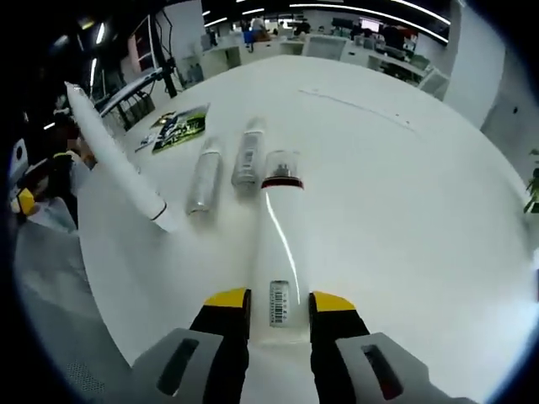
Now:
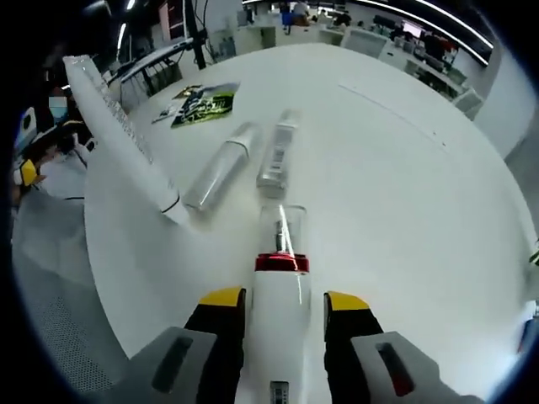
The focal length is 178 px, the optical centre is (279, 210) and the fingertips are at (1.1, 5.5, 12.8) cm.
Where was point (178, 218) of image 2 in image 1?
[167, 226]
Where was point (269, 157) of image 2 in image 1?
[240, 160]
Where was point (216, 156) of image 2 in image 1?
[198, 168]
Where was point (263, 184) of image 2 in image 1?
[237, 182]
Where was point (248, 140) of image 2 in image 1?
[221, 149]
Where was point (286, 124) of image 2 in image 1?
[253, 130]
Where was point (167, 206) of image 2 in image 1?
[155, 214]
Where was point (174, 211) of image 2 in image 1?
[163, 219]
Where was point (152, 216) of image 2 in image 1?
[142, 227]
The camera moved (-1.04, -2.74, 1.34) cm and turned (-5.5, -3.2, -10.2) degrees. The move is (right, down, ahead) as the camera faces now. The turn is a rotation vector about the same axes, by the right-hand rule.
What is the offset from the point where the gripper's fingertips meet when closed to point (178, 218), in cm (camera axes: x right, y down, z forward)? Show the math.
Same point in image 1: (167, 226)
Lens distortion: large, but it has little effect on this depth
Without the rotation = (167, 226) rotated by (5.5, 3.2, 10.2) degrees = (181, 190)
Parallax in y = 190 - 218 = -28 px
Pixels from centre = 190 - 210 = -20 px
Depth = (focal length × move down - pixels from centre × move ahead) / parallax = (178 × (-2.74) - (-20) × 1.34) / (-28) = (-487.72 - (-26.8)) / (-28) = -460.92 / (-28) = 16.5 cm
Right of the camera ≈ -10.7 cm
Down from the camera ≈ 0.8 cm
Offset = (right, down, depth) - fingertips = (-10.7, 0.8, 16.5) - (1.1, 5.5, 12.8) = (-11.8, -4.7, 3.7) cm
Would closing now pinch that exact spot? no
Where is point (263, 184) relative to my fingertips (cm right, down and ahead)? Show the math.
Same point in image 1: (237, 182)
Lens distortion: small
Without the rotation = (237, 182) rotated by (5.5, 3.2, 10.2) degrees = (254, 158)
Parallax in y = 158 - 184 = -26 px
Pixels from centre = 158 - 210 = -52 px
Depth = (focal length × move down - pixels from centre × move ahead) / parallax = (178 × (-2.74) - (-52) × 1.34) / (-26) = (-487.72 - (-69.68)) / (-26) = -418.04 / (-26) = 16.1 cm
Right of the camera = (x - centre x) × depth / focal length = (263 - 279) × 16.1 / 178 = -1.4 cm
Down from the camera = (y - centre y) × depth / focal length = (184 - 210) × 16.1 / 178 = -2.4 cm
Offset = (right, down, depth) - fingertips = (-1.4, -2.4, 16.1) - (1.1, 5.5, 12.8) = (-2.5, -7.9, 3.3) cm
Would closing now pinch that exact spot? no
